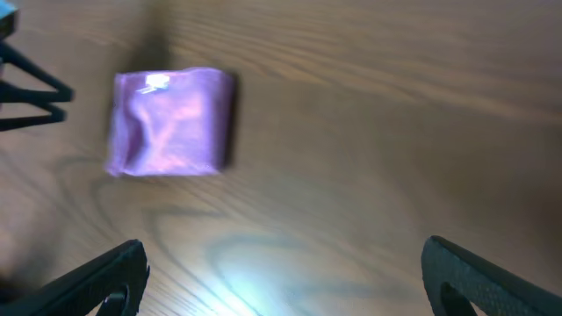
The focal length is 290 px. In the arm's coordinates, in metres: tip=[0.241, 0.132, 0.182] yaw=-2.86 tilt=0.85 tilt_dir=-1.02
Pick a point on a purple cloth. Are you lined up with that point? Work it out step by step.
Purple cloth: pixel (170, 104)
Where the gripper would land if lowered vertically: (338, 268)
Offset right in the image ≈ -0.180 m
Offset up in the image ≈ 0.181 m
Image right, in the arm's axes = (cos(yaw), sin(yaw)) = (cos(-2.86), sin(-2.86)) = (-0.961, -0.278)
Image up, in the arm's axes = (-sin(yaw), cos(yaw)) = (0.278, -0.961)
Move = offset right × image right + offset up × image up = -0.180 × (-0.961, -0.278) + 0.181 × (0.278, -0.961) = (0.223, -0.124) m
Target = tip + move = (0.241, 0.132) + (0.223, -0.124) = (0.464, 0.008) m
Distance to move = √(0.223² + (-0.124)²) = 0.255 m
Lined up (within 0.02 m)? 0.255 ≥ 0.02, so no
